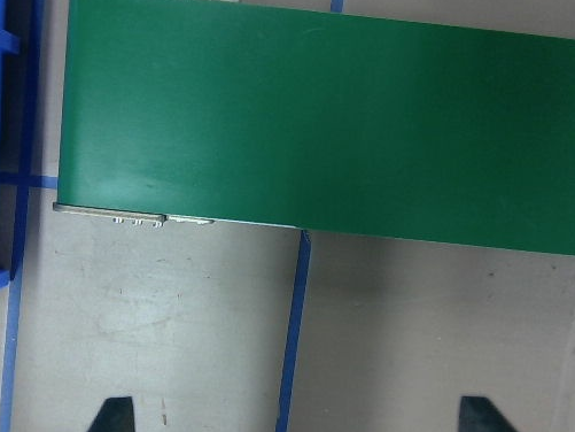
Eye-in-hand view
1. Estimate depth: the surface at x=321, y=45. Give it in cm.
Around 36.9 cm.
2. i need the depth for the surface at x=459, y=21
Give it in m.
Around 0.438 m.
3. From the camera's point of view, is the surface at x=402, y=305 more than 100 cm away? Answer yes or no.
No.
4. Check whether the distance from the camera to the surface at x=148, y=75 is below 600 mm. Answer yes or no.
Yes.
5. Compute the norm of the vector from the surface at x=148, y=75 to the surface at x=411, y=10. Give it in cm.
Around 21.9 cm.
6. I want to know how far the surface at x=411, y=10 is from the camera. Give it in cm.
Around 43.5 cm.
